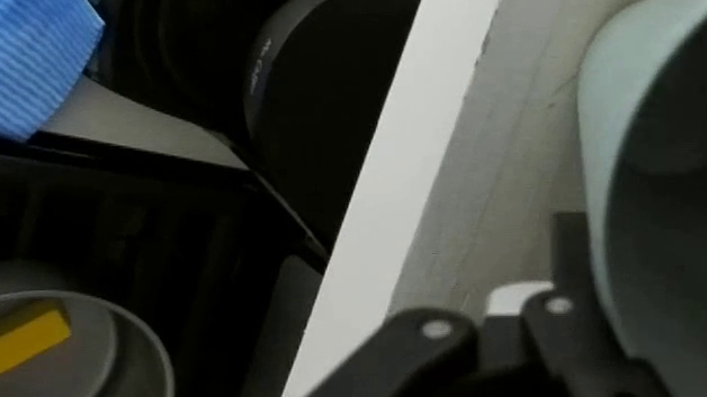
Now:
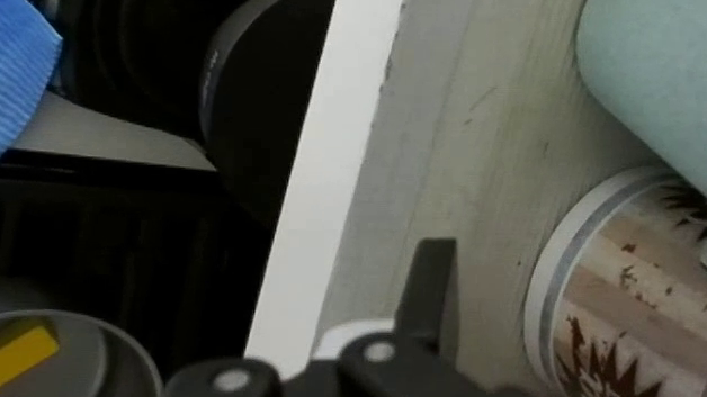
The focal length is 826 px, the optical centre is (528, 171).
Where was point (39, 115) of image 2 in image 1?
[73, 99]
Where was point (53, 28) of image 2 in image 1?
[96, 12]
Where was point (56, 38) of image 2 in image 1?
[98, 23]
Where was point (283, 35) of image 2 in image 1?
[338, 25]
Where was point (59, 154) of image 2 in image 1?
[87, 140]
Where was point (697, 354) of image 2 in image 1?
out of view
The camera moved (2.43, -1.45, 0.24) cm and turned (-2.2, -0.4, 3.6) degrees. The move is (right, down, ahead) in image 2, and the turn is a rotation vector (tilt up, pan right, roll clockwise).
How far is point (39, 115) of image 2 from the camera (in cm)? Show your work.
In image 1: (73, 99)
Lens distortion: small
Corrected for the turn = (73, 99) rotated by (2.2, 0.4, -3.6) degrees = (74, 96)
Parallax in x = 74 − 39 = 35 px
Pixels from centre = 74 − 528 = -454 px
Depth = (focal length × move right − pixels from centre × move ahead) ÷ parallax = (826 × 2.43 − (-454) × 0.24) ÷ 35 = (2007.18 − (-108.96)) ÷ 35 = 2116.14 ÷ 35 = 60.5 cm
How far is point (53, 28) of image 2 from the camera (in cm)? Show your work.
In image 1: (96, 12)
Lens distortion: small
Corrected for the turn = (96, 12) rotated by (2.2, 0.4, -3.6) degrees = (90, 7)
Parallax in x = 90 − 53 = 37 px
Pixels from centre = 90 − 528 = -438 px
Depth = (focal length × move right − pixels from centre × move ahead) ÷ parallax = (826 × 2.43 − (-438) × 0.24) ÷ 37 = (2007.18 − (-105.12)) ÷ 37 = 2112.3 ÷ 37 = 57.1 cm
